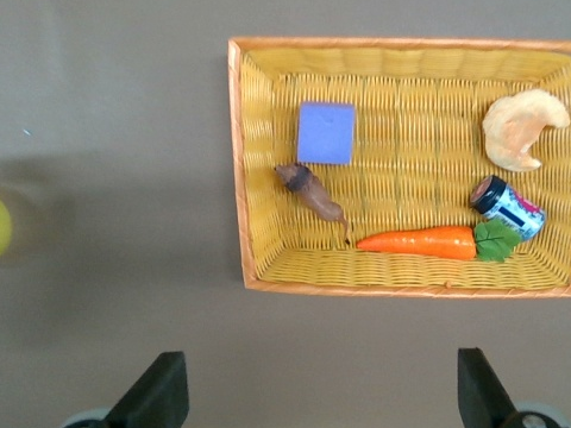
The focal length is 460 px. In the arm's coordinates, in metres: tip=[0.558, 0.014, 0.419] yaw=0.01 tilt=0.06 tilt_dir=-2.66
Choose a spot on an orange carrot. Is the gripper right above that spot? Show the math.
Orange carrot: at (440, 240)
Going straight down, the gripper lands at: (360, 189)
Gap right in the picture ≈ 0.095 m
Gap up in the picture ≈ -0.059 m
Picture right, in the arm's axes = (cos(yaw), sin(yaw)) = (cos(0.01), sin(0.01)) = (1.000, 0.010)
Picture up, in the arm's axes = (-sin(yaw), cos(yaw)) = (-0.010, 1.000)
Move = gap right × picture right + gap up × picture up = 0.095 × (1.000, 0.010) + (-0.059) × (-0.010, 1.000) = (0.096, -0.058) m
Goal = tip + move = (0.558, 0.014) + (0.096, -0.058) = (0.654, -0.044) m
Length of the move = √(0.096² + (-0.058)²) = 0.112 m
Lined up (within 0.02 m)? 0.112 ≥ 0.02, so no
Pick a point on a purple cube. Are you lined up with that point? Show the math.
Purple cube: at (326, 124)
Going straight down, the gripper lands at: (360, 189)
Gap right in the picture ≈ -0.034 m
Gap up in the picture ≈ 0.081 m
Picture right, in the arm's axes = (cos(yaw), sin(yaw)) = (cos(0.01), sin(0.01)) = (1.000, 0.010)
Picture up, in the arm's axes = (-sin(yaw), cos(yaw)) = (-0.010, 1.000)
Move = gap right × picture right + gap up × picture up = -0.034 × (1.000, 0.010) + 0.081 × (-0.010, 1.000) = (-0.035, 0.081) m
Goal = tip + move = (0.558, 0.014) + (-0.035, 0.081) = (0.523, 0.095) m
Length of the move = √((-0.035)² + 0.081²) = 0.088 m
Lined up (within 0.02 m)? 0.088 ≥ 0.02, so no
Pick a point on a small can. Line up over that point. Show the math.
Small can: at (493, 197)
Going straight down, the gripper lands at: (360, 189)
Gap right in the picture ≈ 0.153 m
Gap up in the picture ≈ -0.005 m
Picture right, in the arm's axes = (cos(yaw), sin(yaw)) = (cos(0.01), sin(0.01)) = (1.000, 0.010)
Picture up, in the arm's axes = (-sin(yaw), cos(yaw)) = (-0.010, 1.000)
Move = gap right × picture right + gap up × picture up = 0.153 × (1.000, 0.010) + (-0.005) × (-0.010, 1.000) = (0.153, -0.003) m
Goal = tip + move = (0.558, 0.014) + (0.153, -0.003) = (0.711, 0.011) m
Length of the move = √(0.153² + (-0.003)²) = 0.153 m
Lined up before the move (within 0.02 m)? 0.153 ≥ 0.02, so no
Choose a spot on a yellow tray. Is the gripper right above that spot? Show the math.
Yellow tray: at (421, 94)
Going straight down, the gripper lands at: (360, 189)
Gap right in the picture ≈ 0.074 m
Gap up in the picture ≈ 0.114 m
Picture right, in the arm's axes = (cos(yaw), sin(yaw)) = (cos(0.01), sin(0.01)) = (1.000, 0.010)
Picture up, in the arm's axes = (-sin(yaw), cos(yaw)) = (-0.010, 1.000)
Move = gap right × picture right + gap up × picture up = 0.074 × (1.000, 0.010) + 0.114 × (-0.010, 1.000) = (0.073, 0.115) m
Goal = tip + move = (0.558, 0.014) + (0.073, 0.115) = (0.631, 0.129) m
Length of the move = √(0.073² + 0.115²) = 0.136 m
Lined up (within 0.02 m)? 0.136 ≥ 0.02, so no
